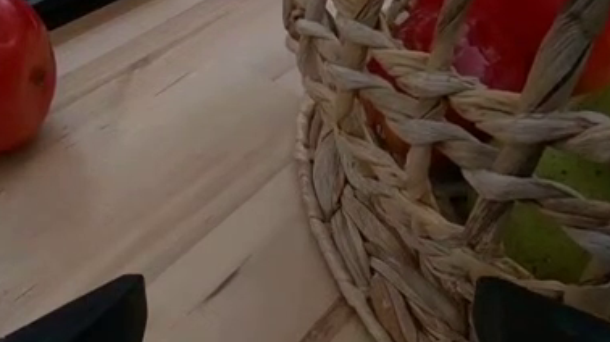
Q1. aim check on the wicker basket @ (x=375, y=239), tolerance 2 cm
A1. Nope.

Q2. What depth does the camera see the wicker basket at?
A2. About 20.9 cm.

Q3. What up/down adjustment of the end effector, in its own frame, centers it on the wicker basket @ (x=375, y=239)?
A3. Down by 2.6 cm.

